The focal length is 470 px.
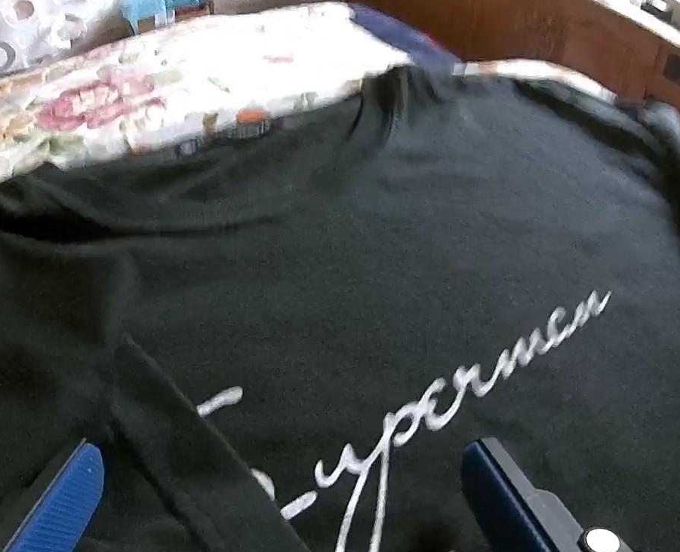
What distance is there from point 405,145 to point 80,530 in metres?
0.21

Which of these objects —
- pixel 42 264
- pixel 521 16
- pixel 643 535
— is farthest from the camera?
pixel 521 16

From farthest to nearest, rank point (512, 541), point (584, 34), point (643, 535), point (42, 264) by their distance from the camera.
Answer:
point (584, 34)
point (42, 264)
point (643, 535)
point (512, 541)

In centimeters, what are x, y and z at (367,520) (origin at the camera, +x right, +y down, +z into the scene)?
(0.8, 6.1, 10.6)

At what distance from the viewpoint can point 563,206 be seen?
20.6 cm

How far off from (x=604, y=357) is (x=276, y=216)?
0.14 m

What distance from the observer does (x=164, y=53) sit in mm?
965

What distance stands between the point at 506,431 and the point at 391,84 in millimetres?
200

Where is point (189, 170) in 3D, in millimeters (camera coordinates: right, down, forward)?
(-65, -48, 196)

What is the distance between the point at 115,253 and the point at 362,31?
1.17 meters

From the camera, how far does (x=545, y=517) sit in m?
0.07

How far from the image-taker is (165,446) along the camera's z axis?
0.11 metres

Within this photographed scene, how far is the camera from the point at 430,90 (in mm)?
260

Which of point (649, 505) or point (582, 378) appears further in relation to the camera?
point (582, 378)

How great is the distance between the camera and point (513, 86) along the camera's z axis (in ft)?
0.96

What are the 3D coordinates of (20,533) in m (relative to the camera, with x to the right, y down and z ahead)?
(-0.056, 0.045, 0.059)

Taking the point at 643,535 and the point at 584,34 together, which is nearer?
the point at 643,535

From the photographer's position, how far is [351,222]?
182 mm

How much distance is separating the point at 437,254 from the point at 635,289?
0.305ft

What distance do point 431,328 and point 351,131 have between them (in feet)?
0.40

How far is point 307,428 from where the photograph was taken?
0.12 metres

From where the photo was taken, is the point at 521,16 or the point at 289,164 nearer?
the point at 289,164

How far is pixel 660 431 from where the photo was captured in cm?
12.8
